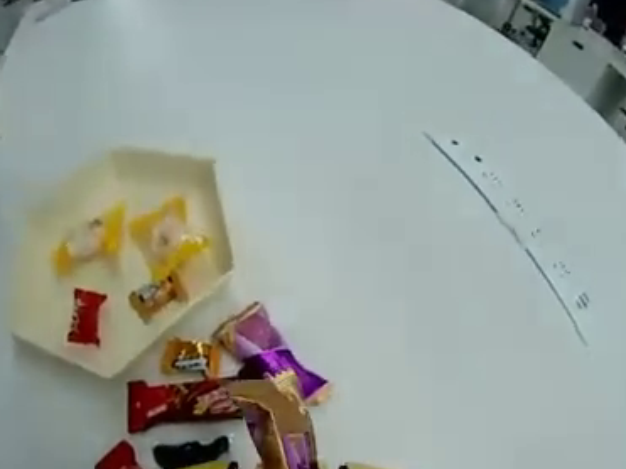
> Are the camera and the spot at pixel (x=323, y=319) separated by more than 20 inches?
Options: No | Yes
No
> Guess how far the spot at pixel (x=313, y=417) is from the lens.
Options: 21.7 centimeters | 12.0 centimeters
21.7 centimeters
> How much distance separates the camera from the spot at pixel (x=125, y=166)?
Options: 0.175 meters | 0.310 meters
0.310 meters
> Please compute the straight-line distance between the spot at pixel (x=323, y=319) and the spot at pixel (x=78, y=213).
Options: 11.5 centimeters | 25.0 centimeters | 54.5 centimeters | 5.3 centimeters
25.0 centimeters
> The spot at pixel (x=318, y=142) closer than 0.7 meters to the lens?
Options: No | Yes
Yes
